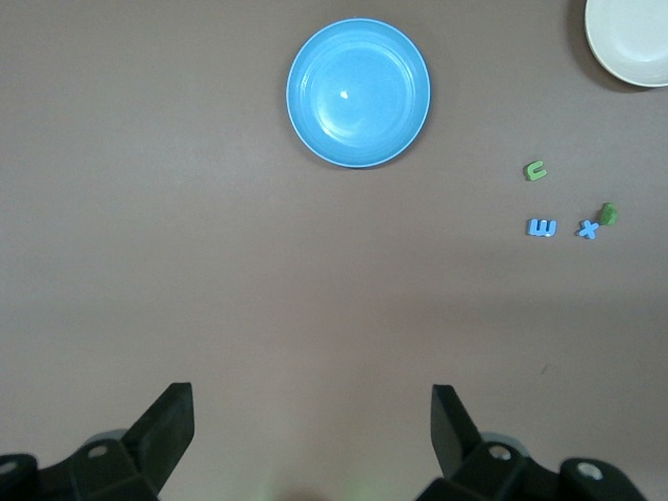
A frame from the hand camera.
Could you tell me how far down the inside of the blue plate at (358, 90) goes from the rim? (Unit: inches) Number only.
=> 0.7
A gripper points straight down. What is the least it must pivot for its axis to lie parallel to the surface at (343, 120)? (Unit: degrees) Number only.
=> 89
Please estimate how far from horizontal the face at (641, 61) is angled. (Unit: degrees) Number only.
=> 9
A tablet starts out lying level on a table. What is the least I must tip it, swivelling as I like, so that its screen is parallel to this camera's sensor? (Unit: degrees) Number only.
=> 8
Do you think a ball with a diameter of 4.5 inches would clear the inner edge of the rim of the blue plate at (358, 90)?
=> yes
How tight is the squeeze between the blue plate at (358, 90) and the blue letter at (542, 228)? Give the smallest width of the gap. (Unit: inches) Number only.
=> 8.3
